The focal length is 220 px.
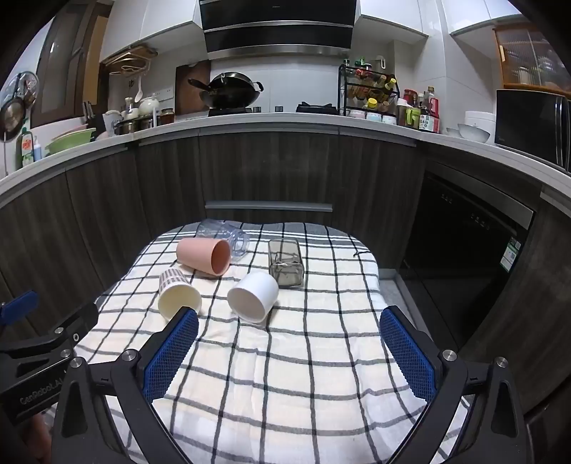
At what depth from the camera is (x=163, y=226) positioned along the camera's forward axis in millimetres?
1039

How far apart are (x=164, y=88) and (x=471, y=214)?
188.9 centimetres

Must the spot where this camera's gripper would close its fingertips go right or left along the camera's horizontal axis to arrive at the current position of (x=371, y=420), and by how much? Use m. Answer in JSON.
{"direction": "right", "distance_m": 0.098}

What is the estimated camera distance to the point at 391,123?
0.975 m

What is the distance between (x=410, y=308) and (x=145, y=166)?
4.891ft

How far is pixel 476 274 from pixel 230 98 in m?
1.270

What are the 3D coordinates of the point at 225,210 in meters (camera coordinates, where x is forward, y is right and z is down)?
(0.988, -0.299, -0.163)

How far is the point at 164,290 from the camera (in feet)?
0.957

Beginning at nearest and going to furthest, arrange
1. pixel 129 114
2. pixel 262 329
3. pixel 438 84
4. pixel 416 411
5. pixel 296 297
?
1. pixel 416 411
2. pixel 262 329
3. pixel 296 297
4. pixel 438 84
5. pixel 129 114

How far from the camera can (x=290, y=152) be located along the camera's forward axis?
849 mm

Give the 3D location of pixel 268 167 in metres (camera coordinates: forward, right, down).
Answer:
(0.884, -0.085, -0.329)

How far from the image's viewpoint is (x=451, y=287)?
2.055 feet

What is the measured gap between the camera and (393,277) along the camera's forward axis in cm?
114.5

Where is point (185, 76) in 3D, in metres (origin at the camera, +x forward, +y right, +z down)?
(1.059, -0.721, -1.170)

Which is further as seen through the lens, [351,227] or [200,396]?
[351,227]

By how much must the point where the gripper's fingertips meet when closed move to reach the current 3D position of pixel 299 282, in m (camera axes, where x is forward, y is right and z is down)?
(0.280, 0.019, 0.033)

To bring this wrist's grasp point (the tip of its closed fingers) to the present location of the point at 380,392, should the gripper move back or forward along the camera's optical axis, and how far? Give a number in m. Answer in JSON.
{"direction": "forward", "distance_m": 0.092}

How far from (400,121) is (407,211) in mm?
512

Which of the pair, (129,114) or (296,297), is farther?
(129,114)

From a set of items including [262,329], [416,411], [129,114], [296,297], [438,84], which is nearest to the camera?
[416,411]

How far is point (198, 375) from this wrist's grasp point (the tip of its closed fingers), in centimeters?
21.6

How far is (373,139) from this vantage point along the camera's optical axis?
2.602ft

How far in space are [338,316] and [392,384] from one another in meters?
0.149

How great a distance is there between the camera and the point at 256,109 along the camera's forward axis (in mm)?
856

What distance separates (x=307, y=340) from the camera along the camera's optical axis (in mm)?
308

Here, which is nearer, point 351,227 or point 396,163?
point 396,163

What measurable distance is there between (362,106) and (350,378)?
4.653 ft
